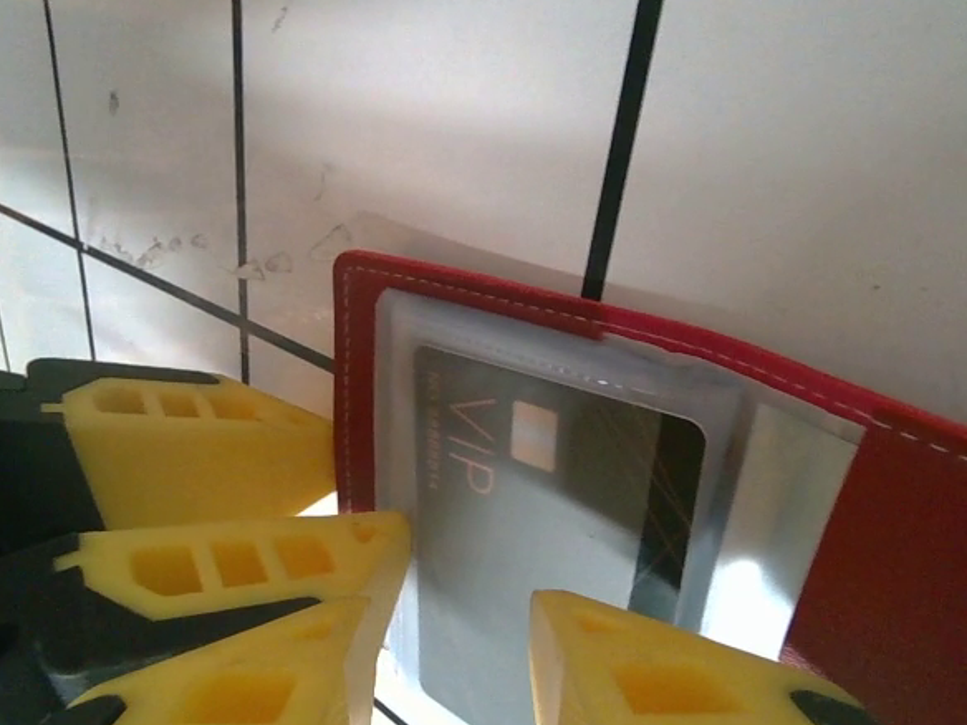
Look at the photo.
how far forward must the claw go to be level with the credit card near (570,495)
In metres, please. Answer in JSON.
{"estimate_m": 0.022}

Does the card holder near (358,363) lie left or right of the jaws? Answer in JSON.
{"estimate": "left"}

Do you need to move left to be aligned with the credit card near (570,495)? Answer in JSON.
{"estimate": false}

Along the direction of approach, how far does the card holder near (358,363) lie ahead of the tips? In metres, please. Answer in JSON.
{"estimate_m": 0.060}

